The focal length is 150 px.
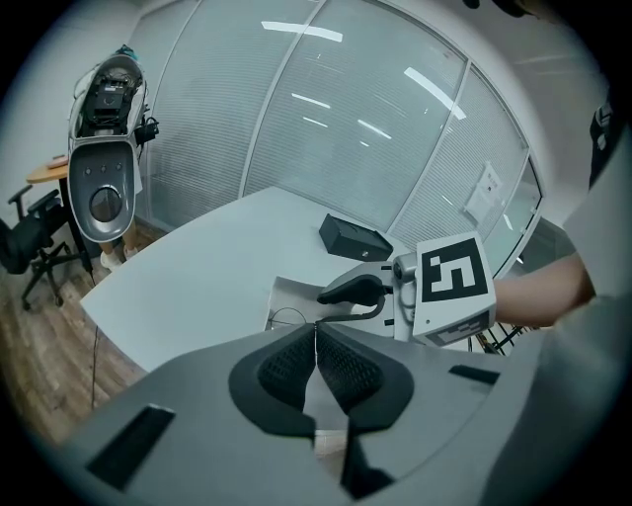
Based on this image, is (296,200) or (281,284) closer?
(281,284)

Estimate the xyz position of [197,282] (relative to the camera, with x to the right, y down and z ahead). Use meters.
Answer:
(-0.210, 0.052, 0.214)

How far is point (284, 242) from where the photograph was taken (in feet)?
1.409

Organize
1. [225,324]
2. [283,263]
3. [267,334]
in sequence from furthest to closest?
[283,263]
[225,324]
[267,334]

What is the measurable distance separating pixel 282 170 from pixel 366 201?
23.98 inches

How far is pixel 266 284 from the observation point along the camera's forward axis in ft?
0.925

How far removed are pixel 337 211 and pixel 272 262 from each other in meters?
0.766

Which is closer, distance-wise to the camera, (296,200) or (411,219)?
(296,200)

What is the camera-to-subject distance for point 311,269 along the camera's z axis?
1.239 ft

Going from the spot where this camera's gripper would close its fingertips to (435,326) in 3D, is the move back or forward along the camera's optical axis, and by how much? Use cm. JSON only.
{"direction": "back", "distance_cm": 2.6}

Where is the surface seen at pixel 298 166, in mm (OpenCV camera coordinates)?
(-130, -557, 887)

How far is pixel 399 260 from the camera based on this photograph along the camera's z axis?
14.8cm

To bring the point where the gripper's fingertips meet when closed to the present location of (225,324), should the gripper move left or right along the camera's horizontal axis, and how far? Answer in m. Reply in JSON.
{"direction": "left", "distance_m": 0.145}

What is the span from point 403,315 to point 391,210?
1063 mm

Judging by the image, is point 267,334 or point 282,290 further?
point 282,290

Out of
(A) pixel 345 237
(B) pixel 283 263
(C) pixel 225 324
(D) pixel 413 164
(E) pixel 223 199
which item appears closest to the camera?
(C) pixel 225 324

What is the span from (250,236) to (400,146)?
1.053m

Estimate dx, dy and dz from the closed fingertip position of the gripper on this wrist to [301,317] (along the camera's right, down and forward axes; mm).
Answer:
(-37, 59, 134)

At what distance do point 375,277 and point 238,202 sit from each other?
0.559 meters

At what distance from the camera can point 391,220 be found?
41.86 inches

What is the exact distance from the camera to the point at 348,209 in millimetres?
1029

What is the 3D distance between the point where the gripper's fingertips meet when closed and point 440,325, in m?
0.083

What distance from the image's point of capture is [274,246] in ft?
1.289

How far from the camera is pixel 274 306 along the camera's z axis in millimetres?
233

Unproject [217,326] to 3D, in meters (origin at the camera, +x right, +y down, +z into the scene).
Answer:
(-0.146, 0.108, 0.179)

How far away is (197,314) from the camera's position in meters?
0.175

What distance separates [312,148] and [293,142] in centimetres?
12.5
